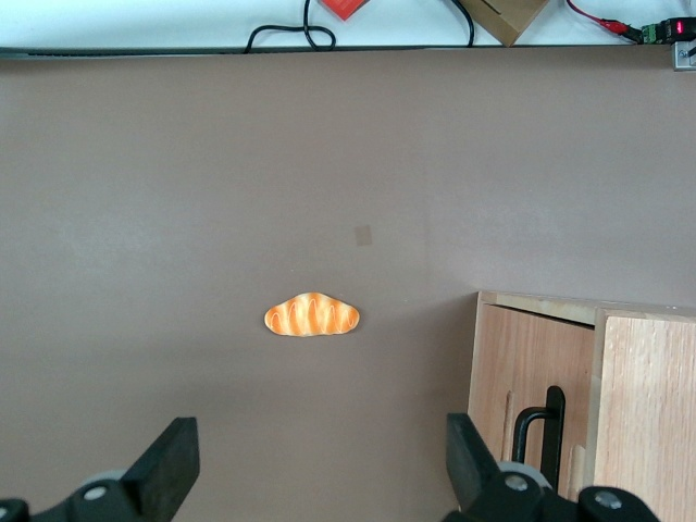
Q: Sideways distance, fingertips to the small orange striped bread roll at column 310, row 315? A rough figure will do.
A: Left 4 cm
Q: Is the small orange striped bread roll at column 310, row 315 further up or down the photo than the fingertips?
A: Up
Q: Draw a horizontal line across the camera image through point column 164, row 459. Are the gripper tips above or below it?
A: Above
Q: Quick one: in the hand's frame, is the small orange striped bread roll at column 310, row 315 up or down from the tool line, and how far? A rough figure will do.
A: Down 9 cm
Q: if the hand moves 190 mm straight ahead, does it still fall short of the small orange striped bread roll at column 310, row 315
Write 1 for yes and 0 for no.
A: 1
